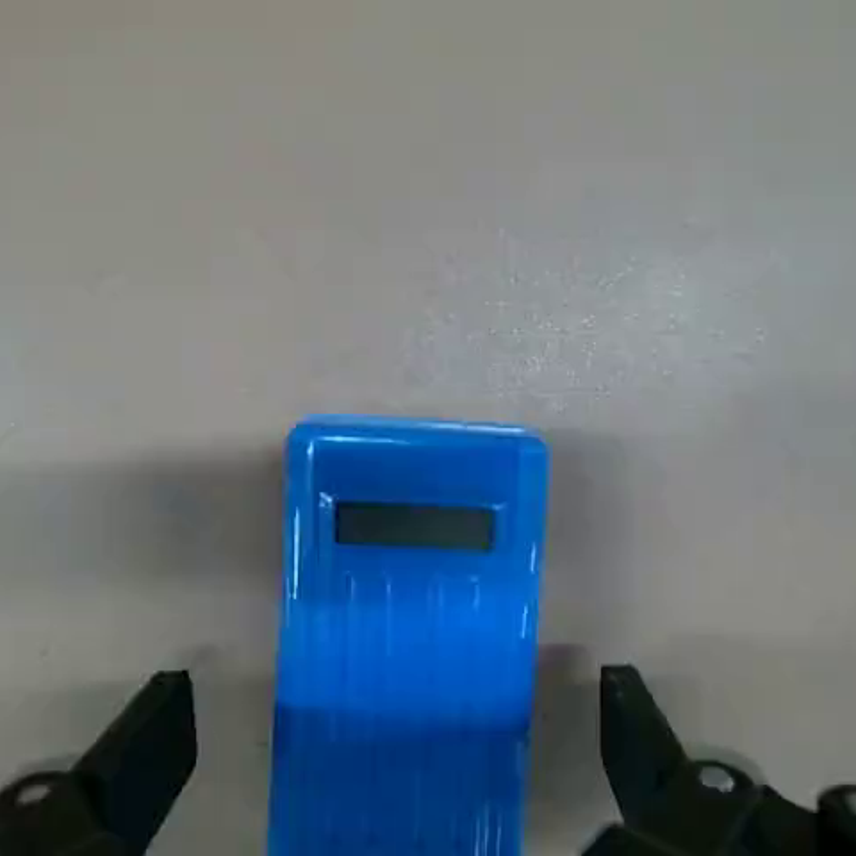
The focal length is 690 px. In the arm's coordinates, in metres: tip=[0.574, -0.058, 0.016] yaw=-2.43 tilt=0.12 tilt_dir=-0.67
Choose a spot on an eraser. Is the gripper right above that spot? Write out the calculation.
Eraser: at (411, 642)
Spot straight below the gripper: (403, 672)
Gap right in the picture ≈ 0.003 m
Gap up in the picture ≈ 0.014 m
Picture right, in the arm's axes = (cos(yaw), sin(yaw)) = (cos(-2.43), sin(-2.43)) = (-0.757, -0.653)
Picture up, in the arm's axes = (-sin(yaw), cos(yaw)) = (0.653, -0.757)
Move = gap right × picture right + gap up × picture up = 0.003 × (-0.757, -0.653) + 0.014 × (0.653, -0.757) = (0.007, -0.013) m
New position = tip + move = (0.574, -0.058) + (0.007, -0.013) = (0.581, -0.071) m
Length of the move = √(0.007² + (-0.013)²) = 0.015 m
Lined up (within 0.02 m)? 0.015 < 0.02, so yes
